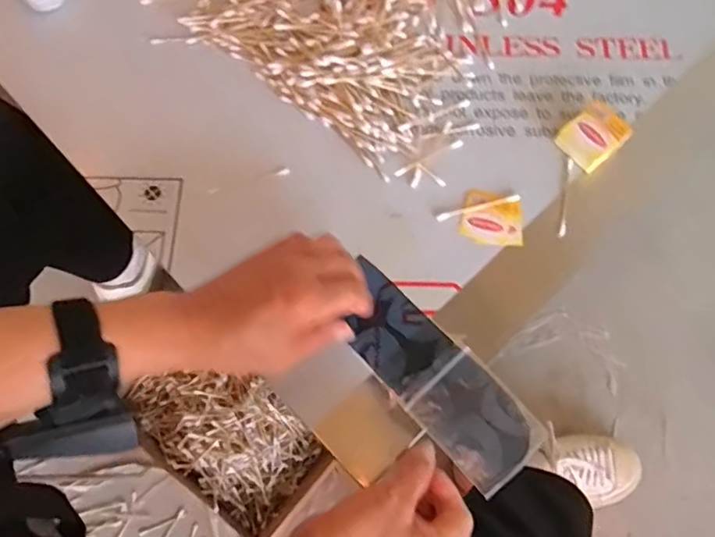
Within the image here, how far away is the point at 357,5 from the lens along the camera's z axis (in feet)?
1.791

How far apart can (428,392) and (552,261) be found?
14.9cm

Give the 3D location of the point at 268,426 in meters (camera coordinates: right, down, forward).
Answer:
(-0.122, 0.217, 0.795)

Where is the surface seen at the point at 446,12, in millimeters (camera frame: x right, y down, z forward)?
(84, -241, 546)

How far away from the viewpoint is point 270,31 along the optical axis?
523 mm

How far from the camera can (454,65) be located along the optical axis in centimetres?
52.8

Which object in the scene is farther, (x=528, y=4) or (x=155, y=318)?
(x=528, y=4)

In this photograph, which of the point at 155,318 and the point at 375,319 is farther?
the point at 375,319

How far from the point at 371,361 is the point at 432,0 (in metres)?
0.347

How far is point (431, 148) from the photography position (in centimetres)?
50.0

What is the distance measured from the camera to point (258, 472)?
0.783 m

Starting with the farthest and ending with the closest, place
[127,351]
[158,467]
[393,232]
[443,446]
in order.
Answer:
[158,467] → [393,232] → [443,446] → [127,351]

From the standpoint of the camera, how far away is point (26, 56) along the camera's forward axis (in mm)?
541

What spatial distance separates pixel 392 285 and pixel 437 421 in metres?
0.110

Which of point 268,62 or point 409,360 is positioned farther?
point 268,62

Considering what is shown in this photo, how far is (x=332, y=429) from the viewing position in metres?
0.428

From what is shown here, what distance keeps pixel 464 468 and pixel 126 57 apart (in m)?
0.461

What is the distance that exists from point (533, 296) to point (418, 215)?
0.371ft

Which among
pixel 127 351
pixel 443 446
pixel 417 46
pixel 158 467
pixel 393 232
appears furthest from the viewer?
pixel 158 467

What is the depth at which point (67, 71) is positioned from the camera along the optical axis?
1.753 feet

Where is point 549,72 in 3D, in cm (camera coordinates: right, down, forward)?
(17.7, -18.0, 53.2)

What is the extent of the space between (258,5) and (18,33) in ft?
0.754

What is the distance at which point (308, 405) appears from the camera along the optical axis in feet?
1.429
